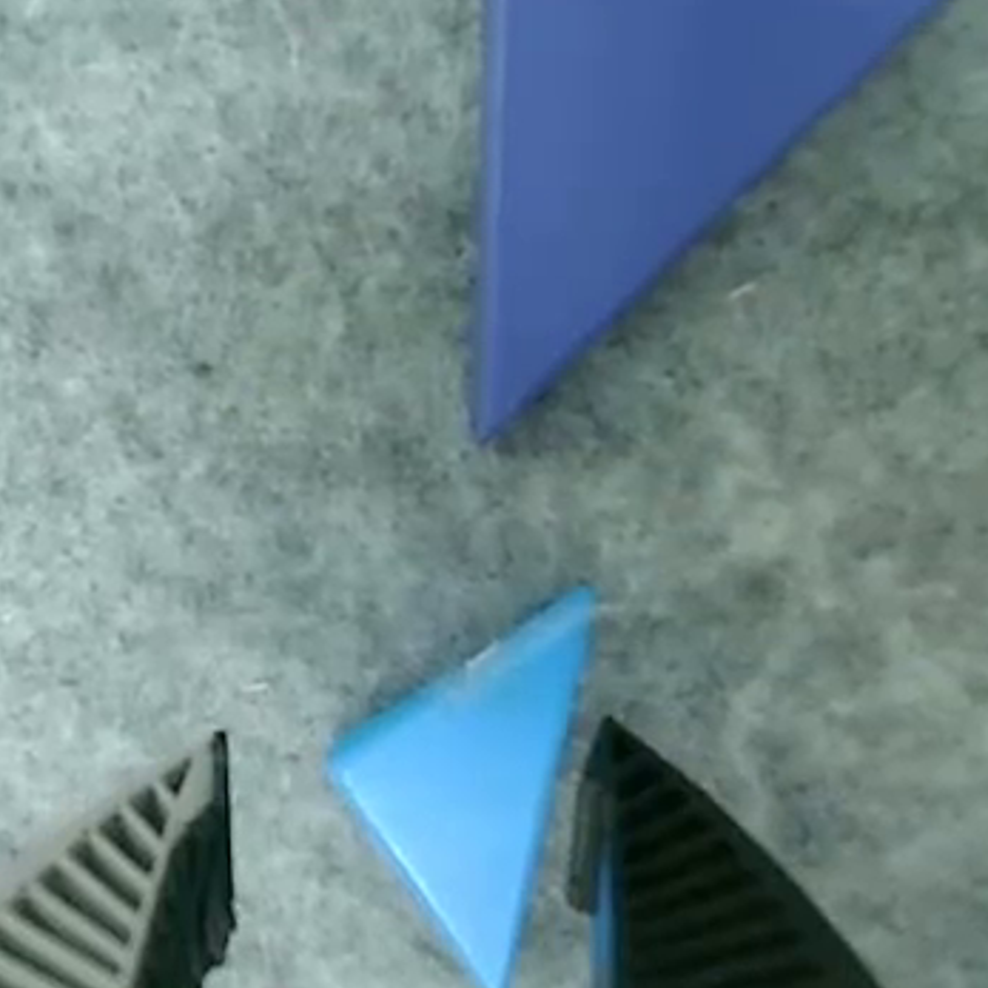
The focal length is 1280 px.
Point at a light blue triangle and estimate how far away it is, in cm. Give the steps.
Location: (471, 787)
Endpoints: (335, 746), (548, 797)
Size in the image = sqrt((548 - 335)^2 + (797 - 746)^2) = 219 px
Real size: about 2.4 cm
Depth = focal length * real size / size in the image = 1280 * 2.4 / 219 = 14.0 cm
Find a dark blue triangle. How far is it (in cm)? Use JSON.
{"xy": [644, 115], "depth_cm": 12.4}
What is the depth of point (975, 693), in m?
0.15
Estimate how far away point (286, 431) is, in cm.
14.0
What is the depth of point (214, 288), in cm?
13.7
